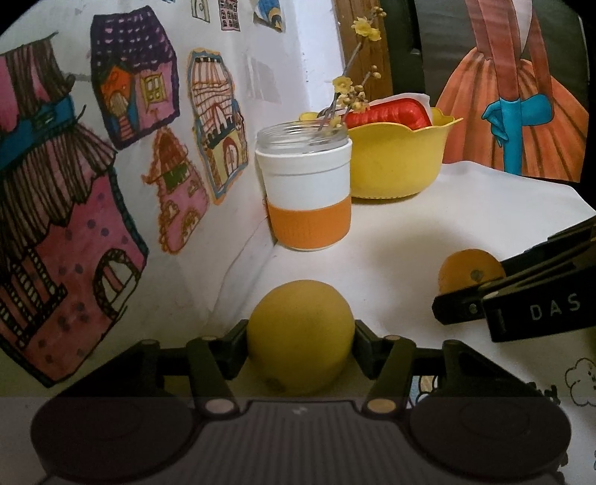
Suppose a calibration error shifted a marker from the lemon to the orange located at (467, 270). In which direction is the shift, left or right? right
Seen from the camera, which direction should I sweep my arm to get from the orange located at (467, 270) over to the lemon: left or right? left
